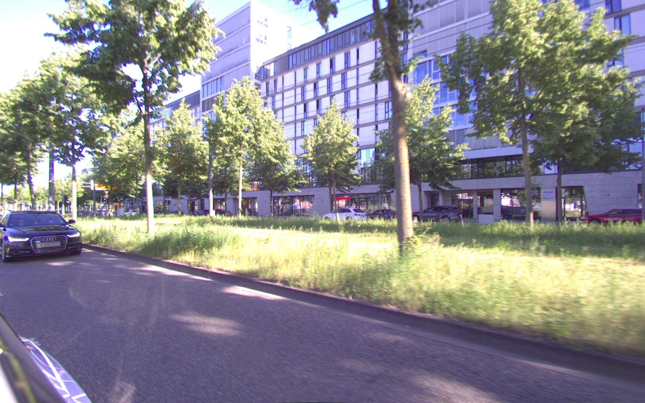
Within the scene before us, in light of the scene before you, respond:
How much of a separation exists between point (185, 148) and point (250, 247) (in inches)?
1050

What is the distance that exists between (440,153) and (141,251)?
23580 mm

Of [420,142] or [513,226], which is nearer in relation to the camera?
[513,226]

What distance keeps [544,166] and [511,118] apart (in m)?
14.6

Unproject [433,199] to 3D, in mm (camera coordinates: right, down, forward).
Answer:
(15758, -119, 45359)

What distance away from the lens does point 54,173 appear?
22.0 meters

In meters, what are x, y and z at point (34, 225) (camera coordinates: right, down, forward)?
(-9.40, 0.82, 11.14)

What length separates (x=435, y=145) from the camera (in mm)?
27015

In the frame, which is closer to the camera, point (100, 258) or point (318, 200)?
point (100, 258)

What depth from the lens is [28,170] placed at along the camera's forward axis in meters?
30.5

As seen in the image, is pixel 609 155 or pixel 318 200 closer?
pixel 609 155

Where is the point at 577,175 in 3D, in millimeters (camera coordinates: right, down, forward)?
(25301, -2381, 32626)

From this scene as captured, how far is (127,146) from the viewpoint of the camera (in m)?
39.0

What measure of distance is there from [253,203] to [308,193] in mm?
15965

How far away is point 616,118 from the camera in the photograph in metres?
19.7

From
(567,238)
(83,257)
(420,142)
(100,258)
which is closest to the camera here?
(100,258)

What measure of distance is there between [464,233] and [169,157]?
27.6 metres

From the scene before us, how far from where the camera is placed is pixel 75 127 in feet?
59.9

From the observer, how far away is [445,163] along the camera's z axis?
1086 inches

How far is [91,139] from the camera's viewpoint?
17729mm

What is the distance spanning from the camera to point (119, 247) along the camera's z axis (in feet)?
34.6

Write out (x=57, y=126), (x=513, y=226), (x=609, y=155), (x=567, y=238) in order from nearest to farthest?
(x=567, y=238), (x=513, y=226), (x=57, y=126), (x=609, y=155)

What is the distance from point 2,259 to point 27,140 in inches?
643
